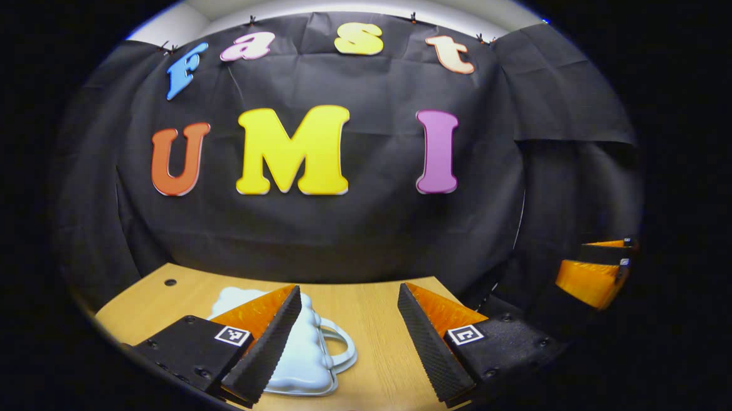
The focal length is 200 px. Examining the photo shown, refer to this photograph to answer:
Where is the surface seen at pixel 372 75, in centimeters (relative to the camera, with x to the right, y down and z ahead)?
(2.8, -49.3, 53.2)

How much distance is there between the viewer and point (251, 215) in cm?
53.5

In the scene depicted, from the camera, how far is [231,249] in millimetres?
539

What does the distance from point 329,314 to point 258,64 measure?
3.142ft

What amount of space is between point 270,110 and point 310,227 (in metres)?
0.43

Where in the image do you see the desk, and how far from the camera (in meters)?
[381, 324], 0.469 meters

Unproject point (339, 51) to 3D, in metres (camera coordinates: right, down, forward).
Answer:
(-0.082, -0.615, 0.489)

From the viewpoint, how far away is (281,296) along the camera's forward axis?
10.4 centimetres

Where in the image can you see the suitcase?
[305, 349]

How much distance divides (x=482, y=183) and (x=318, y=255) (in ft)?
2.15

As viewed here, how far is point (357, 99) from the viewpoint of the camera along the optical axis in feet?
1.77

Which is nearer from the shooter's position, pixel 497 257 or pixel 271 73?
pixel 271 73

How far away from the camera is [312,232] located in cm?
58.1

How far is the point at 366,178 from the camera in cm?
58.5

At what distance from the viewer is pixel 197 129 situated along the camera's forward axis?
1.448 ft

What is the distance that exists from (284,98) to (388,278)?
2.528 feet

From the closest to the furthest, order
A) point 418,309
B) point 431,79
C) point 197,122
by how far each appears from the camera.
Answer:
point 418,309 → point 197,122 → point 431,79

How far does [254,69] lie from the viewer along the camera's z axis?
442 mm

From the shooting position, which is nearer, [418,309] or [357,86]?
[418,309]
